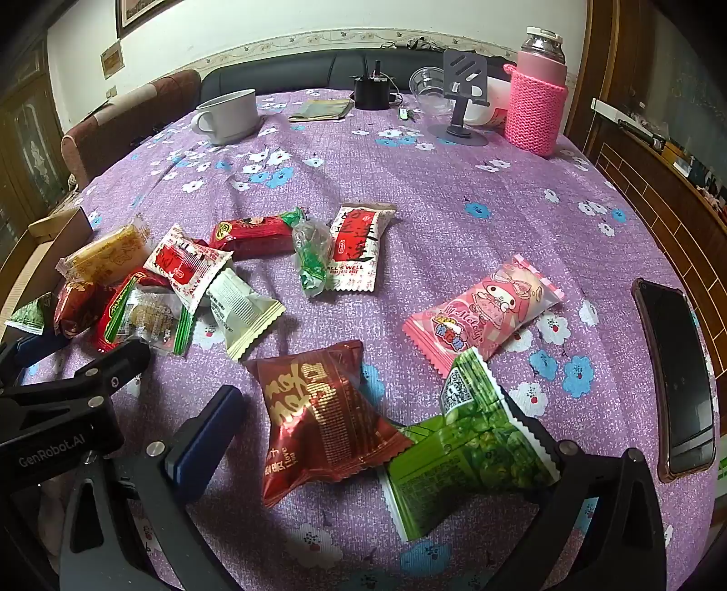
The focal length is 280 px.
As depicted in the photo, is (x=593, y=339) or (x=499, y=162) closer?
(x=593, y=339)

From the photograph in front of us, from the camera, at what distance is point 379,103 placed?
0.360 metres

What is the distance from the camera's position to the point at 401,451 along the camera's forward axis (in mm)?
84

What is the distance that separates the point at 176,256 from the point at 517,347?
0.621 feet

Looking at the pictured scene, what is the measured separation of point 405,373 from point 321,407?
0.050m

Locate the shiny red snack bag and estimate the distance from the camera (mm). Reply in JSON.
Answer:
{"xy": [317, 409], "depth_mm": 79}

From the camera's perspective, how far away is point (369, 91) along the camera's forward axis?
0.345m

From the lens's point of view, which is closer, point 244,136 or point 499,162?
point 499,162

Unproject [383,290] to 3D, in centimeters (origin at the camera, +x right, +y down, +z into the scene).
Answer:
(1.1, -0.8, 14.6)

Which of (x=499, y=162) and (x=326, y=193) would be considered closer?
(x=326, y=193)

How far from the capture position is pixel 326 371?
90 mm

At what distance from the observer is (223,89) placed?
3.460 ft

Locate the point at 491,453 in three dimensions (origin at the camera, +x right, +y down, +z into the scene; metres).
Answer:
(0.038, 0.043, 0.067)

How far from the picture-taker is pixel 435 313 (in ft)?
0.395

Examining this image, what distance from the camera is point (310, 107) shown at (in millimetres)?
360

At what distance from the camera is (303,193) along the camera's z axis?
7.88 inches

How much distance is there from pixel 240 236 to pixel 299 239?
39 millimetres

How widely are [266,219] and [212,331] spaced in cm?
7.6
